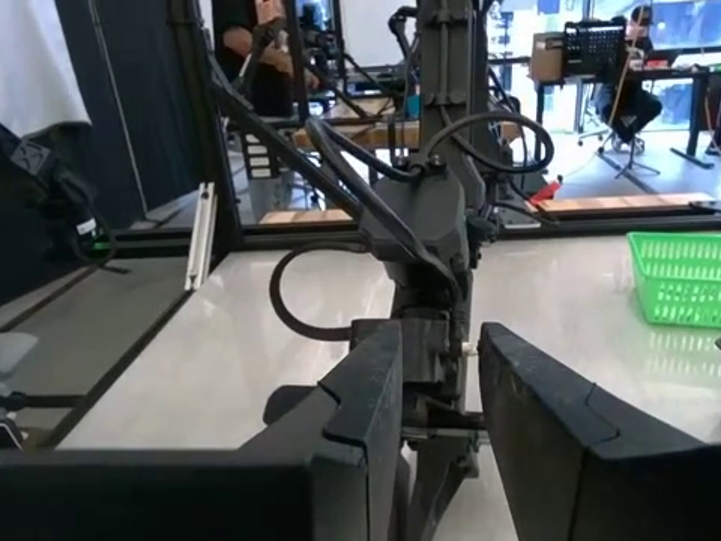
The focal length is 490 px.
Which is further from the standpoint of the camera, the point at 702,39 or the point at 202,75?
the point at 702,39

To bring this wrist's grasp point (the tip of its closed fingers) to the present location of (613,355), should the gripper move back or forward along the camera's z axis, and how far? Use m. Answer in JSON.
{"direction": "forward", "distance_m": 0.303}

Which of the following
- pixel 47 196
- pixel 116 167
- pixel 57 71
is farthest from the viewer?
pixel 116 167

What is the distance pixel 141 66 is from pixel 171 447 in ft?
11.677

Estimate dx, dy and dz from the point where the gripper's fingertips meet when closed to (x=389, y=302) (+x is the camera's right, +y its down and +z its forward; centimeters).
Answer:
(1.3, 1.8, 43.3)

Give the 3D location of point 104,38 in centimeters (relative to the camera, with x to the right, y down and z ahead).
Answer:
(-153.8, -140.0, 305.4)

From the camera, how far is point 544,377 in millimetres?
76

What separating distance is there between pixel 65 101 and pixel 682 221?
3.107 m

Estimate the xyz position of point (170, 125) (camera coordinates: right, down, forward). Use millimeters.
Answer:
(-1367, -1050, 3647)

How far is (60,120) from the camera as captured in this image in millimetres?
2795

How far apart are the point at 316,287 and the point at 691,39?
14.820 feet

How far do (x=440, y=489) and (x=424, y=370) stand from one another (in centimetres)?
7.1

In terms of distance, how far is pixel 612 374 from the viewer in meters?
0.389

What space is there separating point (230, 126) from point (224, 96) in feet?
0.152

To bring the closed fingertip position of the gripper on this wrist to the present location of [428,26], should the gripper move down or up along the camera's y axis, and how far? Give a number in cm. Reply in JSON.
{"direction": "up", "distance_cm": 20.0}

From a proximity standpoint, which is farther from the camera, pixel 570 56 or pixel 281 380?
pixel 570 56

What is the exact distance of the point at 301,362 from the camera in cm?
45.4

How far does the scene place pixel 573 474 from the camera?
0.062m

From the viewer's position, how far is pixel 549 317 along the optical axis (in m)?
0.479

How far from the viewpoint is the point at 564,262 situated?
23.37 inches

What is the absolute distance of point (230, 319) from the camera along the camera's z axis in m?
0.544

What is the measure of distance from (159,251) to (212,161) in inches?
6.71

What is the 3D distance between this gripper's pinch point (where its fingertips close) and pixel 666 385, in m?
0.351

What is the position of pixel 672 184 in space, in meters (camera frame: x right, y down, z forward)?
(2.177, -0.603, 3.207)

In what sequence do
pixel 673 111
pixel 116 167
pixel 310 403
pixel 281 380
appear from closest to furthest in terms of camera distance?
pixel 310 403
pixel 281 380
pixel 116 167
pixel 673 111

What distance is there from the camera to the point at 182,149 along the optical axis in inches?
149.27
